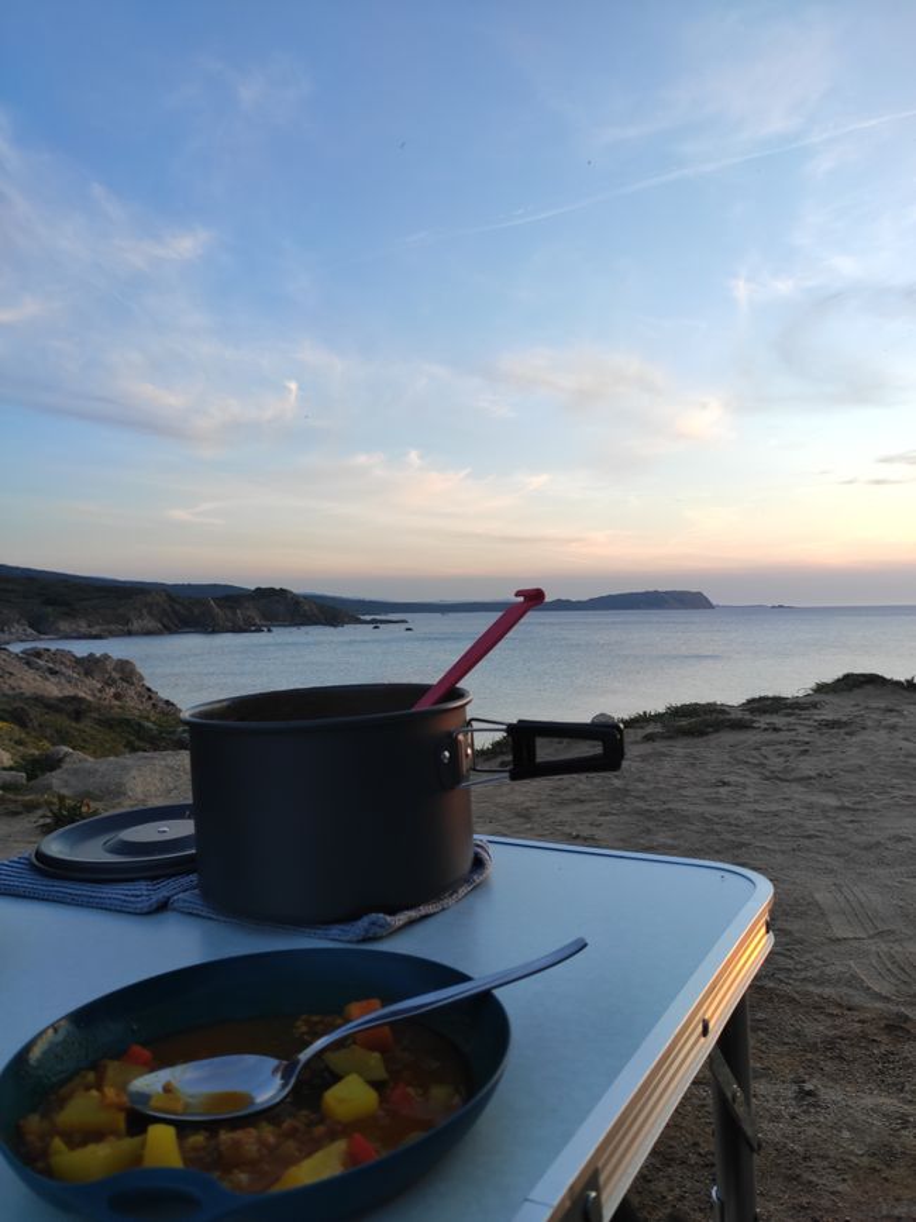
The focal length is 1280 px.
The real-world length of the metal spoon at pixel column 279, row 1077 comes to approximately 201 millimetres.
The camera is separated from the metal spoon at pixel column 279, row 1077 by 542 millimetres.
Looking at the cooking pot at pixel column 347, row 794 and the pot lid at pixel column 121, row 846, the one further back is the pot lid.
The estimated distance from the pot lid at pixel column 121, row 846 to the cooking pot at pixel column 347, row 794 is 262 millimetres.
